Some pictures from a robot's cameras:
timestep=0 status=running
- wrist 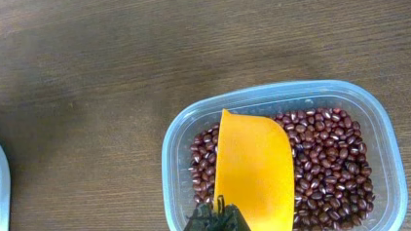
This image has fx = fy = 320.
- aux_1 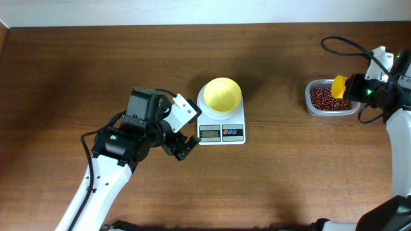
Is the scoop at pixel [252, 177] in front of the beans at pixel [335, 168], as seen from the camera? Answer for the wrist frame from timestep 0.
yes

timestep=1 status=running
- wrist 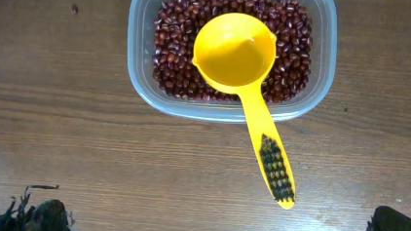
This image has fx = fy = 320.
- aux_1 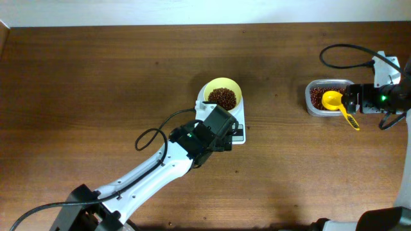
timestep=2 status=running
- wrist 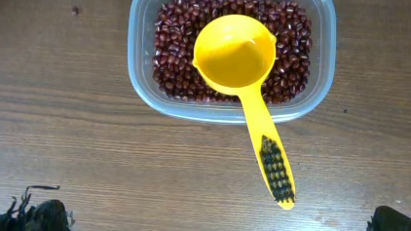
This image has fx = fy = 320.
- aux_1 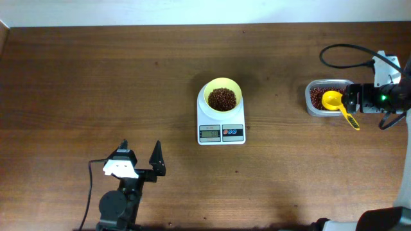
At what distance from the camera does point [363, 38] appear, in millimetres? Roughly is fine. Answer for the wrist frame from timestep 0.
289 millimeters

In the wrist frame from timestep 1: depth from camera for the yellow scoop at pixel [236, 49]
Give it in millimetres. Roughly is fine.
257 millimeters

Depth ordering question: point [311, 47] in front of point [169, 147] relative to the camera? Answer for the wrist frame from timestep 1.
yes

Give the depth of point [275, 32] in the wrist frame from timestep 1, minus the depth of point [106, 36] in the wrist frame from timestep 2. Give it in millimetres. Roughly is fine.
-54 millimeters

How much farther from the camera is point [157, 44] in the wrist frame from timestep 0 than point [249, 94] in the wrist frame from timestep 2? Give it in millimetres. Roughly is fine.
106 millimeters

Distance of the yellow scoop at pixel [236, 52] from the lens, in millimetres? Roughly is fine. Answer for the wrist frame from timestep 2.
257 millimeters

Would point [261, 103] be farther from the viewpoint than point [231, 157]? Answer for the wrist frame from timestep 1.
no

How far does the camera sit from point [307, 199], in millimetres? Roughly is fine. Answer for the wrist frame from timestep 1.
315 millimeters

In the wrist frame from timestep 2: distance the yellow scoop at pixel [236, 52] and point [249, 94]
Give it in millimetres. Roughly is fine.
41 millimeters

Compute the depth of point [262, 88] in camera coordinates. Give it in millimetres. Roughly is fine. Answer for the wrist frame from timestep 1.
272 millimeters

